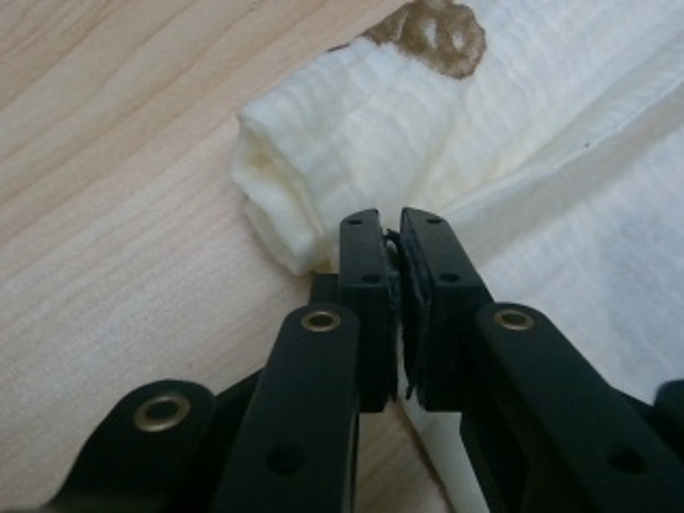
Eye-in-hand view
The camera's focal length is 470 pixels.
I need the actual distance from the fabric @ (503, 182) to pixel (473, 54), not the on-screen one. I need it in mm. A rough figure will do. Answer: 54
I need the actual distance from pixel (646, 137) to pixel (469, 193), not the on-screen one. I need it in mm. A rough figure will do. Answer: 64
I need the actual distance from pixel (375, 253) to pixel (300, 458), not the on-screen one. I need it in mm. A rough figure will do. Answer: 46
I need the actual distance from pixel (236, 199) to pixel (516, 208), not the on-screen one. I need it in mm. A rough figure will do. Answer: 71
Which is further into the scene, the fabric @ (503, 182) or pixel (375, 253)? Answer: fabric @ (503, 182)
